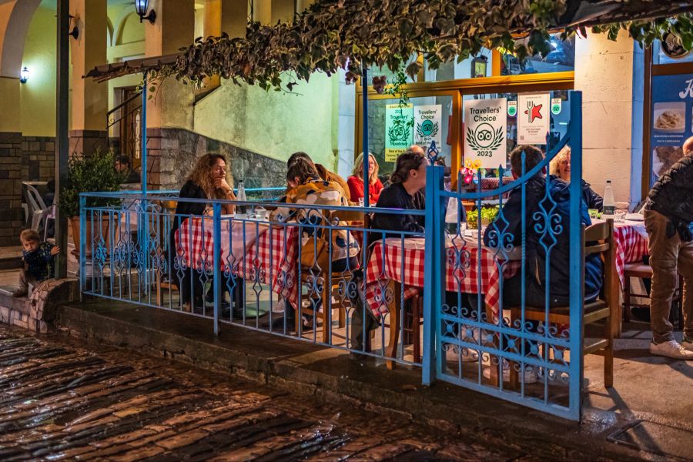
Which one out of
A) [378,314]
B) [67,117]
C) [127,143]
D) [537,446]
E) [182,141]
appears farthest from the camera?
[127,143]

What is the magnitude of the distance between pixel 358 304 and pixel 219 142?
6.56 m

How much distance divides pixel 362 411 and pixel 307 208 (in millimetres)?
1523

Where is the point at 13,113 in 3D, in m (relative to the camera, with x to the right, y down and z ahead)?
(-5.83, -2.05, 14.47)

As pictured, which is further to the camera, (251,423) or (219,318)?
(219,318)

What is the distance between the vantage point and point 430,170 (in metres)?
5.24

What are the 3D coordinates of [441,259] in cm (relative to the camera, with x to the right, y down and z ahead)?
(61, 18, 534)

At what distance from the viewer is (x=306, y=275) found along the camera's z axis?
21.6ft

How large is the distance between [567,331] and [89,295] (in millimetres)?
5585

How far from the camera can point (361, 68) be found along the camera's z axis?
20.6ft

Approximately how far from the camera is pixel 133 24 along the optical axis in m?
17.7

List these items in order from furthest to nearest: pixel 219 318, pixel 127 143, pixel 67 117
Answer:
pixel 127 143
pixel 67 117
pixel 219 318

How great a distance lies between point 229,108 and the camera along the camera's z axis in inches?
484

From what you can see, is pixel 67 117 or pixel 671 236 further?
pixel 67 117

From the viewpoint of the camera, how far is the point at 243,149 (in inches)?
491

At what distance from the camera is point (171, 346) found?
23.1 ft

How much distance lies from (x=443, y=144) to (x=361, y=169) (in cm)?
176

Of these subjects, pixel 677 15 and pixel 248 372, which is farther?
pixel 248 372

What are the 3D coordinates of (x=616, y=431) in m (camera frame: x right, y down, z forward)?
(1.48, 1.10, 4.54)

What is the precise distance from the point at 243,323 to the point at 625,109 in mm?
4721

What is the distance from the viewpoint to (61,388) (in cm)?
609

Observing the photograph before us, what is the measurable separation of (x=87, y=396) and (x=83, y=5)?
8.60 meters

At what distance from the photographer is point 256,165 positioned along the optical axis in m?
12.6
